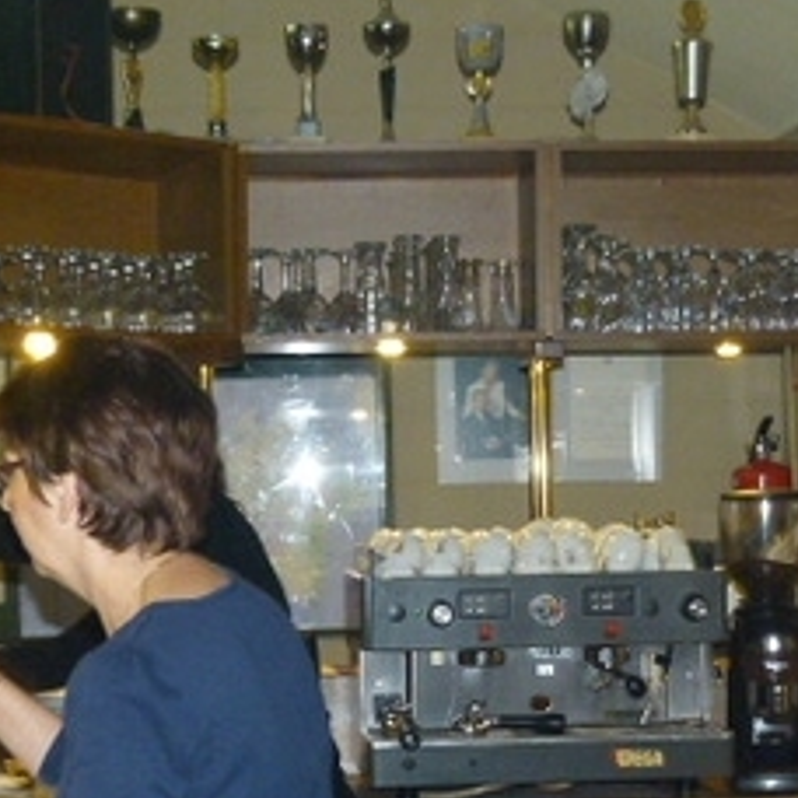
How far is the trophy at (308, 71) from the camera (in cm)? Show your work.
Edges: (306, 21), (306, 138)
Actual span: about 24.0 cm
Apparent span = 138 - 21 = 117 px
Focal length: about 2120 px
Depth = focal length * actual span / apparent span = 2120 * 24.0 / 117 = 434.9 cm
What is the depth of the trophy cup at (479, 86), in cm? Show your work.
Edges: (479, 21), (479, 137)
Actual span: about 23.9 cm
Apparent span = 137 - 21 = 116 px
Depth = focal length * actual span / apparent span = 2120 * 23.9 / 116 = 436.8 cm
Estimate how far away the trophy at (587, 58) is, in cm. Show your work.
Edges: (586, 8), (586, 133)
Actual span: about 25.8 cm
Apparent span = 133 - 8 = 125 px
Depth = focal length * actual span / apparent span = 2120 * 25.8 / 125 = 437.6 cm
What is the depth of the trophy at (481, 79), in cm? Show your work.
Edges: (480, 21), (480, 136)
Actual span: about 23.8 cm
Apparent span = 136 - 21 = 115 px
Depth = focal length * actual span / apparent span = 2120 * 23.8 / 115 = 438.7 cm
